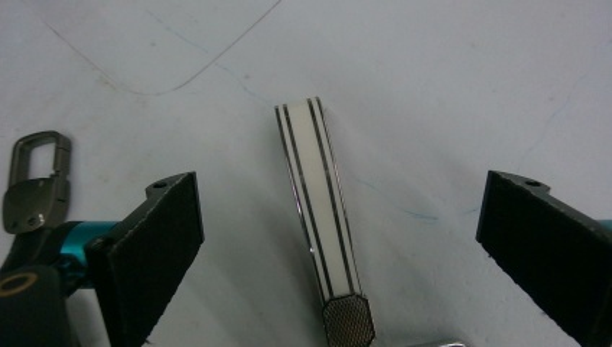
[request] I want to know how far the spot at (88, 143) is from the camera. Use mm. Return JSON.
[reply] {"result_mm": 134}
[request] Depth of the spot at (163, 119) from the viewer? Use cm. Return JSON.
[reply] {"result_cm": 13.6}
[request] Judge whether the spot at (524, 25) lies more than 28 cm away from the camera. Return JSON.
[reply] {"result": false}
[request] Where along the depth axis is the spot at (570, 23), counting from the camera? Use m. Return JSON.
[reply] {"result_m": 0.142}
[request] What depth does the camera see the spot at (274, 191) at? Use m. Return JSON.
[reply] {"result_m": 0.125}
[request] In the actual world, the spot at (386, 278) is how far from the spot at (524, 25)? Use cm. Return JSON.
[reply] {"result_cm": 13.1}
